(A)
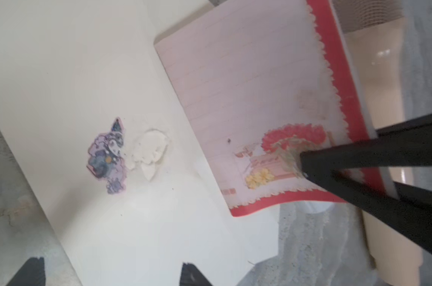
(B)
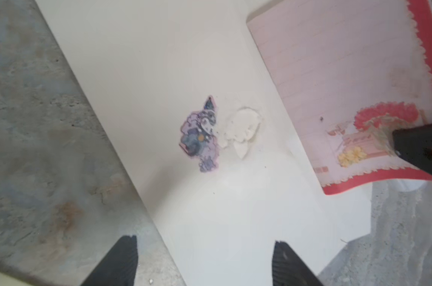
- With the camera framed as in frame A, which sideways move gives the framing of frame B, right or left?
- left
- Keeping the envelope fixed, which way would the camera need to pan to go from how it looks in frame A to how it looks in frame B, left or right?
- left
